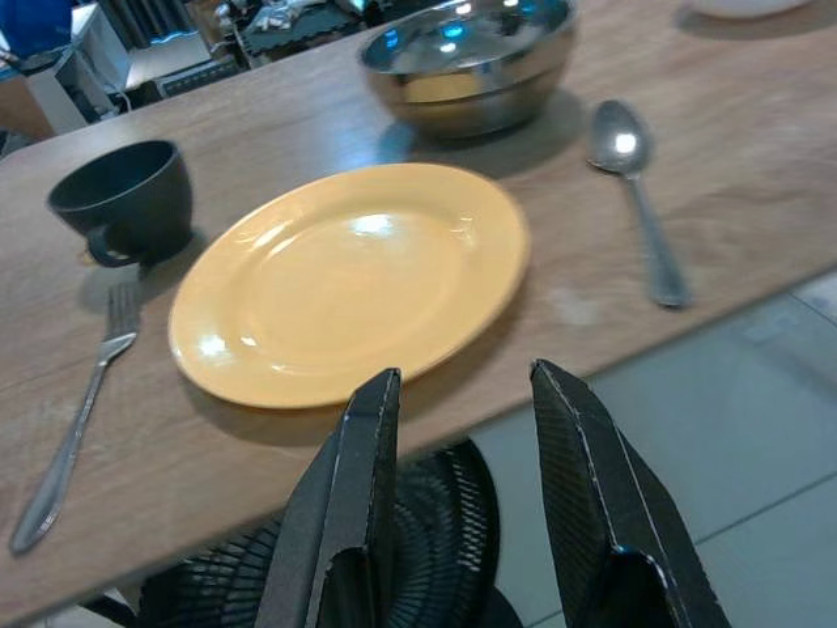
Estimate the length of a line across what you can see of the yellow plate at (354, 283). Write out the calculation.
Physical size ≈ 20.3 cm
Endpoints: (171, 346), (527, 225)
Size in the image = √((527 - 171)² + (346 - 225)²) = 376 px
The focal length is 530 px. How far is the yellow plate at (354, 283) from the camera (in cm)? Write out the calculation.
Distance = focal length × physical size / size in the image = 530 × 20.3 / 376 = 28.6 cm
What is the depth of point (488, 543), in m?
0.51
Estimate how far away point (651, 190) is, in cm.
31.3
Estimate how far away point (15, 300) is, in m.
0.40
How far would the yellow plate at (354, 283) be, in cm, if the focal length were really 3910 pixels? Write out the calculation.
Distance = focal length × physical size / size in the image = 3910 × 20.3 / 376 = 211.1 cm
